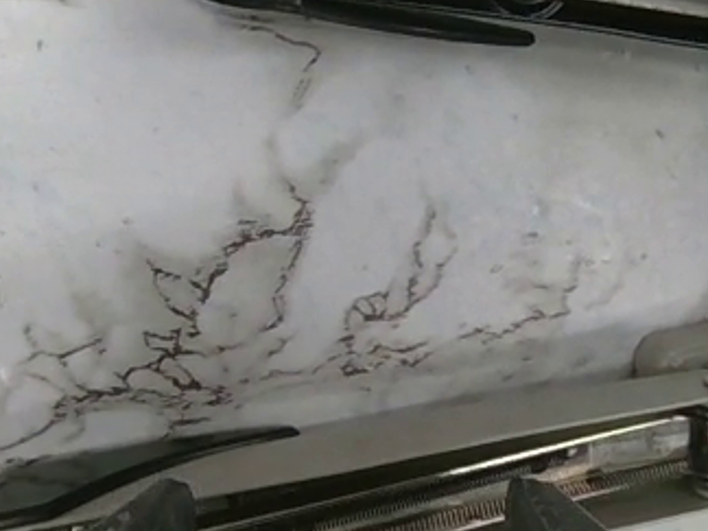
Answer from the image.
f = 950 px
The estimated depth of the surface at column 81, row 361 from the camera is 172 mm.
In camera coordinates, the surface at column 302, row 344 has a depth of 180 mm.
distance from the surface at column 123, row 60 to the surface at column 405, row 418 is roughly 81 mm
The depth of the surface at column 580, row 320 is 190 mm.
The camera is separated from the surface at column 123, row 60 by 164 mm.
Relative to the camera, the surface at column 429, row 335 sits at a depth of 184 mm.
The depth of the surface at column 3, row 127 is 162 mm.
